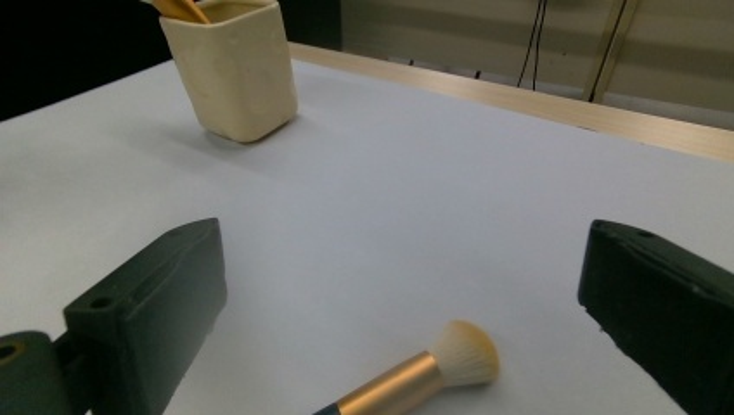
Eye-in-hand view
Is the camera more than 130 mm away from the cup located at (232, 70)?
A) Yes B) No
A) Yes
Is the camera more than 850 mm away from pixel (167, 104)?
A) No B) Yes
A) No
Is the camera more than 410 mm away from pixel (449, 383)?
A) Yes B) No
B) No
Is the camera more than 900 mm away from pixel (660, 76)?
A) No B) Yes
B) Yes
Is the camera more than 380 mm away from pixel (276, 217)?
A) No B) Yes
A) No
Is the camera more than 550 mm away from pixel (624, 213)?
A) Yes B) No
B) No
